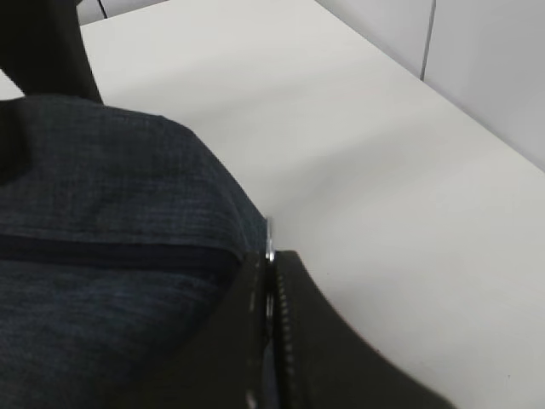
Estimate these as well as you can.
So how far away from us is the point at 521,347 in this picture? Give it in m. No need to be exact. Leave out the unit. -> 0.25
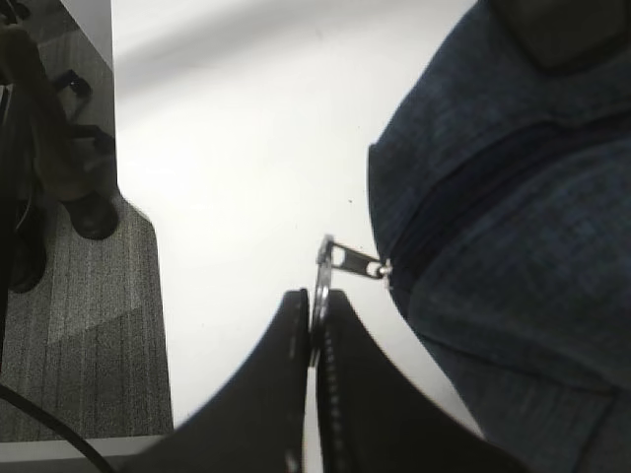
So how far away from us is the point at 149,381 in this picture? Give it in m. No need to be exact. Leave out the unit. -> 1.17
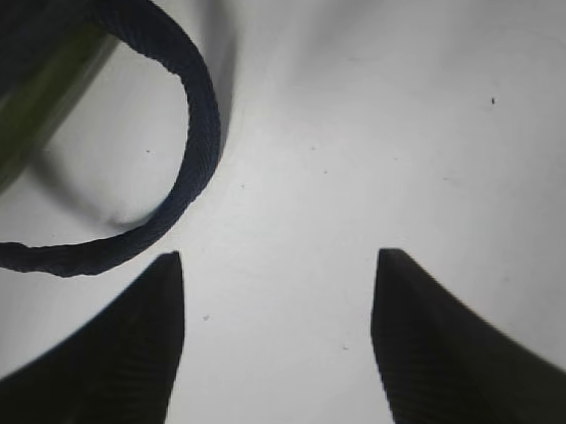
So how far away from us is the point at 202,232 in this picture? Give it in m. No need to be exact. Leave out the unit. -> 0.24
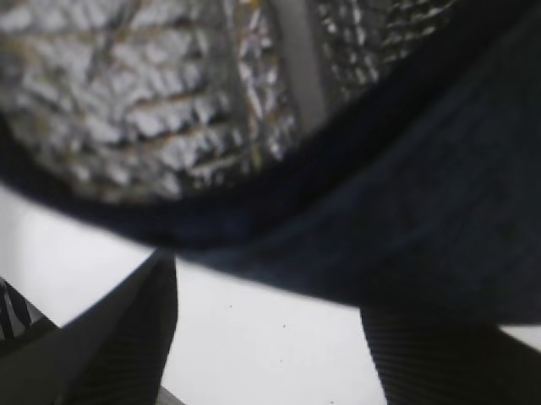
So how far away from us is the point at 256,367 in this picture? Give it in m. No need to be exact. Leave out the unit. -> 0.23
